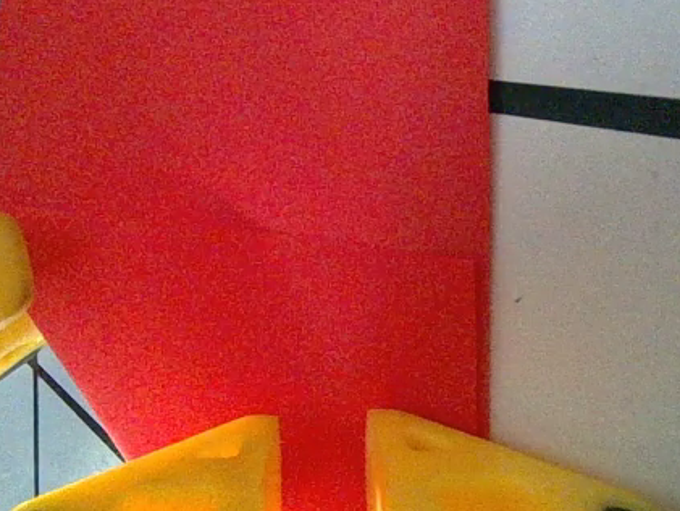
What's the camera depth reading for the sheet at pixel (262, 59)? In millimeters, please. Digits only. Answer: 103
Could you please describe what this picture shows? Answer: A large, flat red sheet of material lies over a pale surface with dark lines, with yellow gripper fingers reaching in from the bottom edge.
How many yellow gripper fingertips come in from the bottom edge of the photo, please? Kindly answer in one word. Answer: Two
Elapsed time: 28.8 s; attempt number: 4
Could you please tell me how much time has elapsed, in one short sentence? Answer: The elapsed time is 28.8 s.
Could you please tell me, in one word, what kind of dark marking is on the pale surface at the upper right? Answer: Stripe
